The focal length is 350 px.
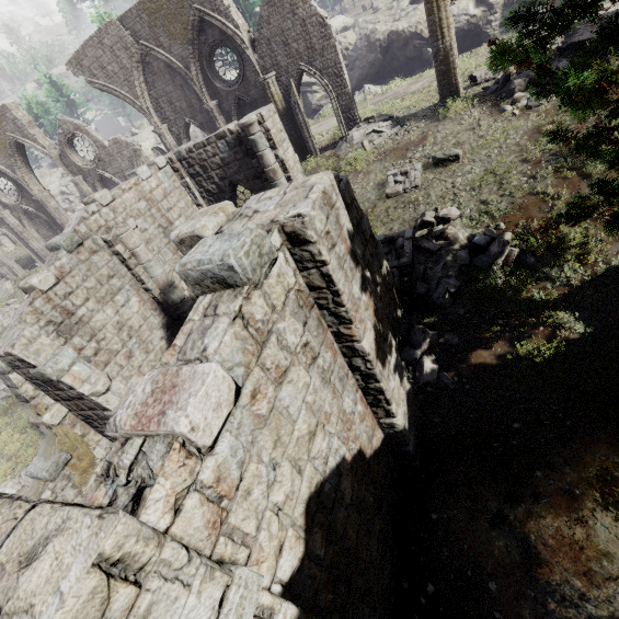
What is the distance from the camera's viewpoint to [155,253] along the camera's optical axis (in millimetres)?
13743

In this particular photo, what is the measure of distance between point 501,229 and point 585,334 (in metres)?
4.07

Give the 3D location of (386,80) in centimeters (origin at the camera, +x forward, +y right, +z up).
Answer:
(2785, 621, 1831)

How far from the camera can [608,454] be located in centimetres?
577

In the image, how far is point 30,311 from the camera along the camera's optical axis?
398 inches

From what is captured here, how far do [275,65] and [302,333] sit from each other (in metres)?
18.5

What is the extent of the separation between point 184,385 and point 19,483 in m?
14.0

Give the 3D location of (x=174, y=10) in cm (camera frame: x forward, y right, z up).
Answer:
(1742, -651, 1456)

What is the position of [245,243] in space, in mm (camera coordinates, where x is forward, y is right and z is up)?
(3322, -587, 615)

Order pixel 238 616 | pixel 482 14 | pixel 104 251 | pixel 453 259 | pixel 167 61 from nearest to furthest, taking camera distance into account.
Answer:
pixel 238 616
pixel 453 259
pixel 104 251
pixel 167 61
pixel 482 14

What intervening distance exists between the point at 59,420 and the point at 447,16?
20157 mm

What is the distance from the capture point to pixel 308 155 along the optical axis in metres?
20.3

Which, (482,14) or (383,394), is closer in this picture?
(383,394)

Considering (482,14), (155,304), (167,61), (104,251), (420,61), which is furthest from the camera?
(420,61)

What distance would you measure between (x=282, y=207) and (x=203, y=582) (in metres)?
3.52

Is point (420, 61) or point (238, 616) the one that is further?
point (420, 61)

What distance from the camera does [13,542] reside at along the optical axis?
1689mm

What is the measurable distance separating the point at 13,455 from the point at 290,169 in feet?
53.6

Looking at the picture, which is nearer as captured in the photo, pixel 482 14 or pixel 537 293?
pixel 537 293

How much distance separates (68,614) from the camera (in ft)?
4.54

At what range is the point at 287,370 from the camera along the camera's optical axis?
378cm

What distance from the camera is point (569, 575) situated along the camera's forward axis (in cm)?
514

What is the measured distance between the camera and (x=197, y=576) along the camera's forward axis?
1927 mm
